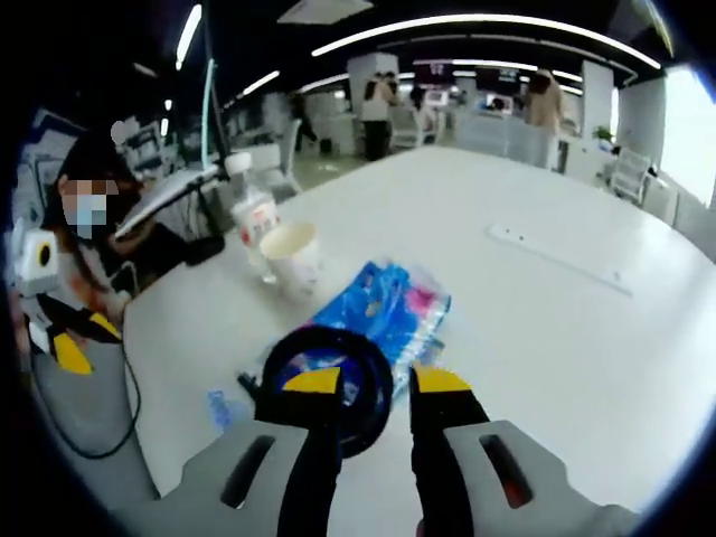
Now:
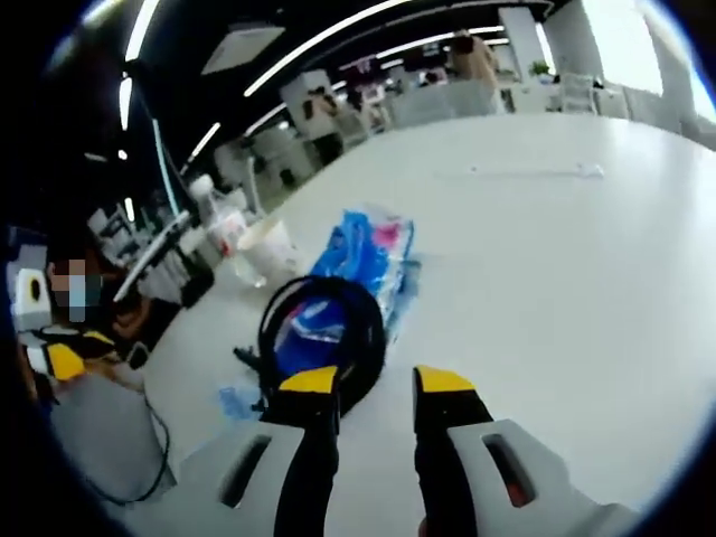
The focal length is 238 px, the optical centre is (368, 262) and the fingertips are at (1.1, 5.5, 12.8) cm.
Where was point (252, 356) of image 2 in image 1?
[254, 384]
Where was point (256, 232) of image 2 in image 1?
[284, 236]
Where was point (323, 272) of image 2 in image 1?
[345, 321]
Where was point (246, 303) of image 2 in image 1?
[253, 297]
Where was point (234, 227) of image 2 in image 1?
[262, 220]
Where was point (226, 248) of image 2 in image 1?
[247, 238]
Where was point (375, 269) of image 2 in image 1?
[400, 333]
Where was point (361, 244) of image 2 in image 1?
[395, 305]
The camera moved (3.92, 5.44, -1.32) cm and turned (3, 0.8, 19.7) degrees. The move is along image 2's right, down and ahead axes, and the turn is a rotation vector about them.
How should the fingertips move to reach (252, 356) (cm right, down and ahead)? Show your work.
In image 1: (254, 384)
Lens distortion: too large to triangulate
Depth by eye ≈ 16.0 cm
Right of the camera ≈ -9.2 cm
Down from the camera ≈ 7.4 cm
From the fingertips = (right, down, depth) − fingertips = (-9.2, 7.4, 16.0) − (1.1, 5.5, 12.8) = (-10.3, 1.9, 3.2) cm
Would the fingertips close on that exact spot? no
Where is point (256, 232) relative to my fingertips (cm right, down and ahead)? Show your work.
In image 1: (284, 236)
Lens distortion: small
Without the rotation = (284, 236) rotated by (-3, -0.8, -19.7) degrees = (279, 279)
Shift in y = 279 − 232 = 47 px
Pixels from centre = 279 − 262 = 17 px
Depth = (focal length × move down − pixels from centre × move ahead) / shift = (238 × 5.44 − 17 × (-1.32)) / 47 = (1294.72 − (-22.44)) / 47 = 1317.16 / 47 = 28.0 cm
Right of the camera ≈ -14.5 cm
Down from the camera ≈ -3.9 cm
From the fingertips = (right, down, depth) − fingertips = (-14.5, -3.9, 28.0) − (1.1, 5.5, 12.8) = (-15.6, -9.4, 15.2) cm
Would the fingertips close on that exact spot? no
